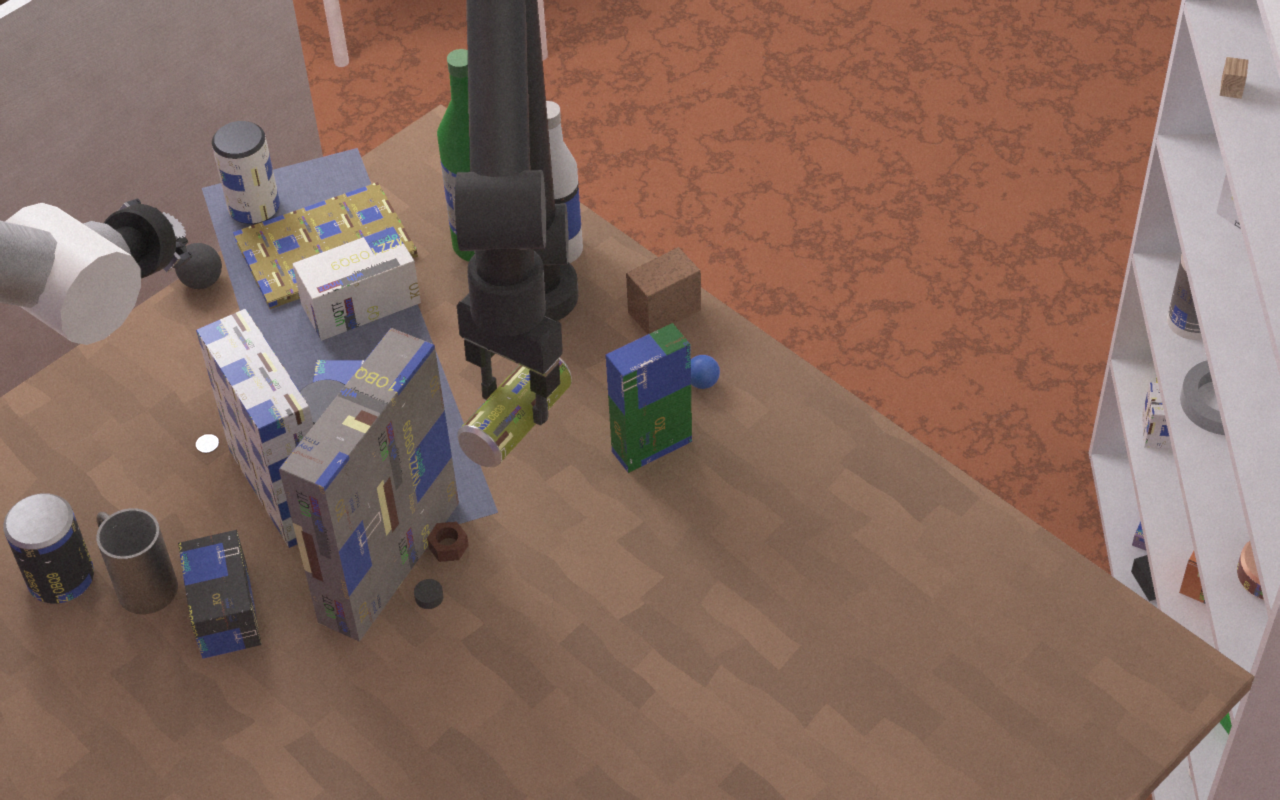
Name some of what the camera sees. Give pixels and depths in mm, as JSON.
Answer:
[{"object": "box", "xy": [256, 408], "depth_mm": 2284}, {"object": "book", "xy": [313, 237], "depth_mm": 2719}]

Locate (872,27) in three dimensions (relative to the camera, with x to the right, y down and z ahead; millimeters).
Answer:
(447, -715, 4195)

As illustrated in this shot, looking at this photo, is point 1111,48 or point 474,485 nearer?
point 474,485

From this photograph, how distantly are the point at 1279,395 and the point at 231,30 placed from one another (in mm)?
1473

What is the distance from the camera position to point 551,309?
2610 millimetres

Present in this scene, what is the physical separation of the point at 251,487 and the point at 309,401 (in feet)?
0.498

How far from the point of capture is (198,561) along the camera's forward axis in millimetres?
2338

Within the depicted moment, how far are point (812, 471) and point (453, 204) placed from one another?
550mm

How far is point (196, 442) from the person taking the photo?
2.530 metres

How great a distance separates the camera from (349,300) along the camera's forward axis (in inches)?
102.29

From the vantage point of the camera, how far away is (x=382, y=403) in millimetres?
2204

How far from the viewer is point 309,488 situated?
2153 millimetres

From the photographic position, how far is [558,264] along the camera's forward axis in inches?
101.38

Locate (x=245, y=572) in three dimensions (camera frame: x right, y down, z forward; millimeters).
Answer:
(-424, 185, 2345)

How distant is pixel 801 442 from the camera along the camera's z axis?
2.504 metres

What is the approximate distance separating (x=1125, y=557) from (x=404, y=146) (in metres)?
1.310

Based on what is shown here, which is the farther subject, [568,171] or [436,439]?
[568,171]

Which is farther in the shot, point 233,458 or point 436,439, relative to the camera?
point 233,458
